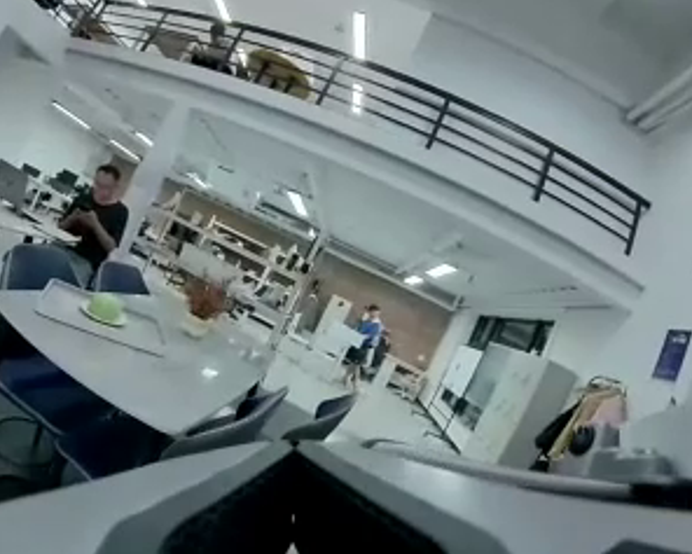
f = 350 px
In the actual world, the seated person @ (101, 209) is how far from the spot at pixel (552, 171) (m)? Roughly is fine. Reply in plain English.
My estimate is 4.4 metres.
Note to self: check how much farther the spot at pixel (552, 171) is from the camera than the seated person @ (101, 209). (in m) Roughly is fine. Reply in plain English.
Estimated 1.5 metres.
Not the pixel distance, the real one: how far is the spot at pixel (188, 365) from the spot at pixel (253, 59) (m)? Roughly is fine. Reply in plain English.
Estimated: 4.1 metres.
